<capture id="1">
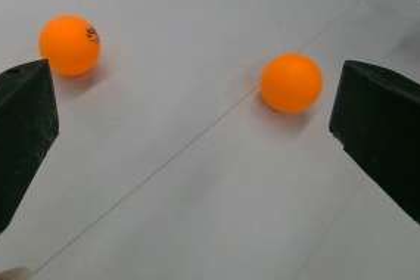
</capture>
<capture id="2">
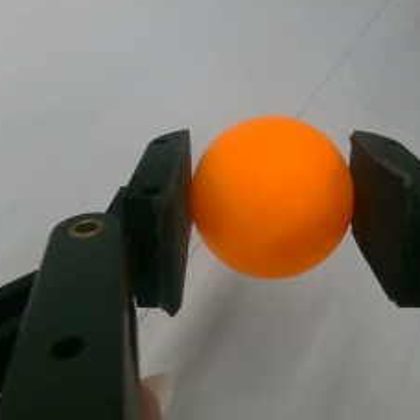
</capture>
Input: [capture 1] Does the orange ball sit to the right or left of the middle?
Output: right
